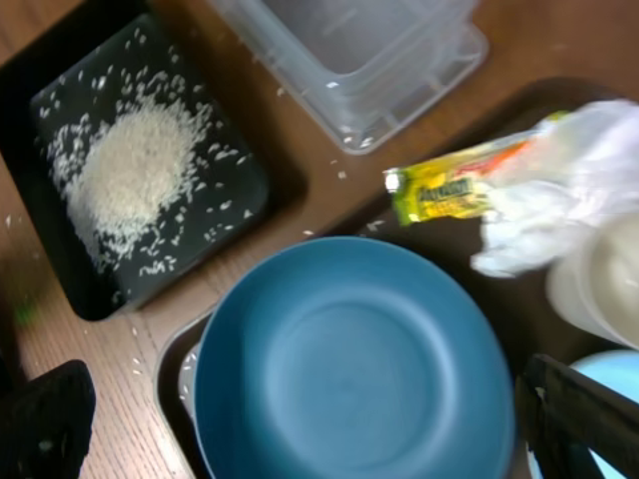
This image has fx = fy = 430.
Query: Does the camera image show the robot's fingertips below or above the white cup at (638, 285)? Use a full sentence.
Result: The robot's fingertips appear below the white cup at (638, 285) in the camera image.
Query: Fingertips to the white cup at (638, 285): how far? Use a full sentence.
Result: The white cup at (638, 285) is located 22.0 centimetres from the end effector's fingertips.
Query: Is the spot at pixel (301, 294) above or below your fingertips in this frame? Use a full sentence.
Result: The spot at pixel (301, 294) appears above the fingertips in the frame.
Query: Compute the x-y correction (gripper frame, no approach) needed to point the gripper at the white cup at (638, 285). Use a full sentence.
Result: Aligning the claw with the white cup at (638, 285) in the gripper's own frame takes 17.7 centimetres right and 4.4 centimetres down.
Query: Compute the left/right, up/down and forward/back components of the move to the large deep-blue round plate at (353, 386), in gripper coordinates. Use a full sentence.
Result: The hand-frame displacement from the fingertips to the large deep-blue round plate at (353, 386) is 3.9 centimetres right, 15.7 centimetres down and 16.8 centimetres forward.
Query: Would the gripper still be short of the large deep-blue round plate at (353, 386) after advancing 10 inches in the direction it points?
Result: no
